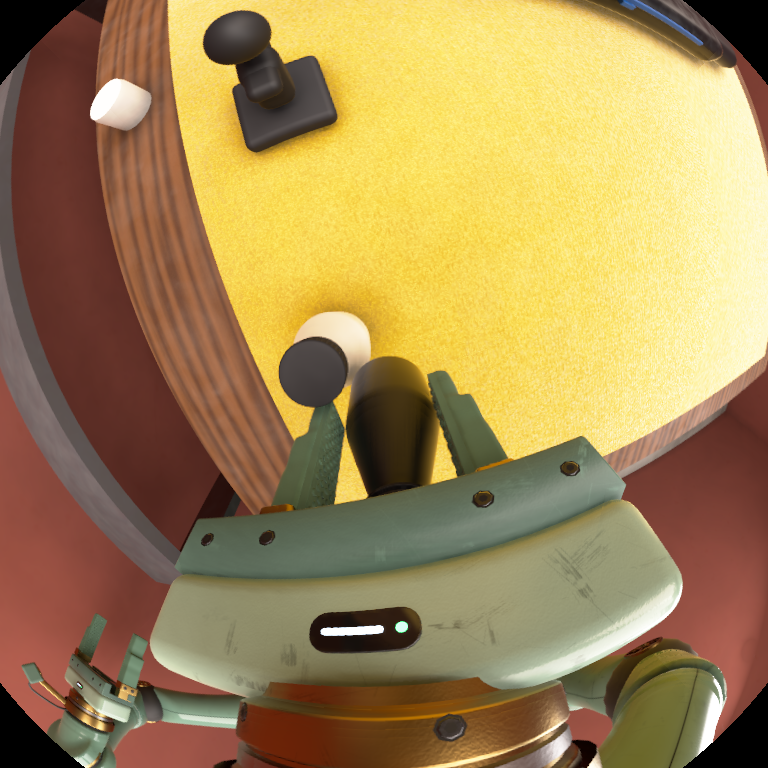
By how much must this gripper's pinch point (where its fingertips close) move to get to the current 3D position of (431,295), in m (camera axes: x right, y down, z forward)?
(0.047, -0.098, 0.127)

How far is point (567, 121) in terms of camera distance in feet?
0.610

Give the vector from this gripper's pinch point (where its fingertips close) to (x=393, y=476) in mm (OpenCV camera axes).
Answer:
(4, 26, -43)

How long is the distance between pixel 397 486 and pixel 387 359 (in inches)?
3.80

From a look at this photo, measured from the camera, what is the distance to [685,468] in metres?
1.246

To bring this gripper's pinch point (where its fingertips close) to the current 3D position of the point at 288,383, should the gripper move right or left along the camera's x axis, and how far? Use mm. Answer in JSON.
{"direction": "left", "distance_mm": 47}

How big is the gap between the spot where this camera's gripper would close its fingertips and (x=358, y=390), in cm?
1.8

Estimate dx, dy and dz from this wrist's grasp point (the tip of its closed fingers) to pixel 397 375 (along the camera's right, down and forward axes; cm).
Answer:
(0.7, -1.4, 0.9)

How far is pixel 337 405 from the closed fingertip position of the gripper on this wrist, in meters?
0.186

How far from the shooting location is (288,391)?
13.9 centimetres

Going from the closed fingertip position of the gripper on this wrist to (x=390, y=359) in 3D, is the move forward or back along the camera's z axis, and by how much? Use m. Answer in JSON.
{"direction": "forward", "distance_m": 0.030}

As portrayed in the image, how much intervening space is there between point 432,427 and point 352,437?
0.129ft

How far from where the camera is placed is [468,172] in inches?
8.84

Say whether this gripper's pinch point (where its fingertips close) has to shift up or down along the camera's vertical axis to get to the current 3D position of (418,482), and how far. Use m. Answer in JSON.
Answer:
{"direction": "down", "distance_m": 0.028}

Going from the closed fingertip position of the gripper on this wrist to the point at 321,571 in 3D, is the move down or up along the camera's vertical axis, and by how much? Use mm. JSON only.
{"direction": "down", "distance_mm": 27}

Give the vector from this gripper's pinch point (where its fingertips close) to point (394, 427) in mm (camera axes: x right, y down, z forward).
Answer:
(5, 9, -25)

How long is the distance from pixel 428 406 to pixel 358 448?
4.2cm

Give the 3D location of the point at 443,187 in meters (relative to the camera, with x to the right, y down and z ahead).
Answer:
(0.057, -0.187, 0.232)

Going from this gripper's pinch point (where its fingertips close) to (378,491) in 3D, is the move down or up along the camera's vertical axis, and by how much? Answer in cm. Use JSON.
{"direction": "down", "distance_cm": 3.0}

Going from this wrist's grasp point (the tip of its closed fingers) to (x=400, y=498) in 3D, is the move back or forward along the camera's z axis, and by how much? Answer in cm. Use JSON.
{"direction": "back", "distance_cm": 9.0}
